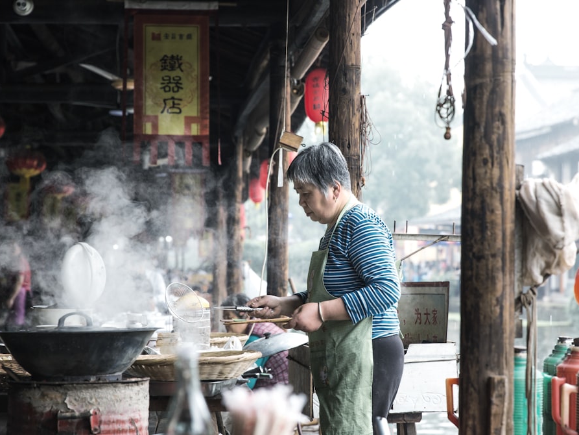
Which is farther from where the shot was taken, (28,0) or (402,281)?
(28,0)

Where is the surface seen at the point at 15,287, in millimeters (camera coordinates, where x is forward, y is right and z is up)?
(10113, -3969, -1011)

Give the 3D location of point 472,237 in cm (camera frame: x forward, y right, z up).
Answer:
(262, 69, -7)

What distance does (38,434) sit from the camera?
9.11 ft

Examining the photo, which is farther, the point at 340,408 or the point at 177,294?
the point at 177,294

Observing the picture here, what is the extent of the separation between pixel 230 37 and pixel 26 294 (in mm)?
5080

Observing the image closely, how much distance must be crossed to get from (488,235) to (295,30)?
5.24 meters

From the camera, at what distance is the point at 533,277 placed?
2.61 metres

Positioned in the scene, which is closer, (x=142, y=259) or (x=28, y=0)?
(x=28, y=0)

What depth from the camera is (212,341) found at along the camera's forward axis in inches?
181

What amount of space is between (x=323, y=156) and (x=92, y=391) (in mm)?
1360

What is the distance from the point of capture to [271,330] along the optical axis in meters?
6.05

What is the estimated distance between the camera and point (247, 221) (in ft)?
118

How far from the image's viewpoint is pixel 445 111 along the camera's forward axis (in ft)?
12.6

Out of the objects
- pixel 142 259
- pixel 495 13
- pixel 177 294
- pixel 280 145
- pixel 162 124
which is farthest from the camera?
pixel 142 259

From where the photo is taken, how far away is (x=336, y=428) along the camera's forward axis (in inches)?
118

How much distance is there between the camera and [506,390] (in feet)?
8.47

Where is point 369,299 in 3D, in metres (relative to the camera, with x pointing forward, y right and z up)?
(2.85, 0.33, -0.33)

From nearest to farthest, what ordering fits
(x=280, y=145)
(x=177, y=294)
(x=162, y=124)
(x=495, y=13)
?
(x=495, y=13) → (x=177, y=294) → (x=280, y=145) → (x=162, y=124)

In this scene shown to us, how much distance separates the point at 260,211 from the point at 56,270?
25528 mm

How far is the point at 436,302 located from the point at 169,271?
1418 centimetres

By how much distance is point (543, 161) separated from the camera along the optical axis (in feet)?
79.9

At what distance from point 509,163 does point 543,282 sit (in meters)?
0.48
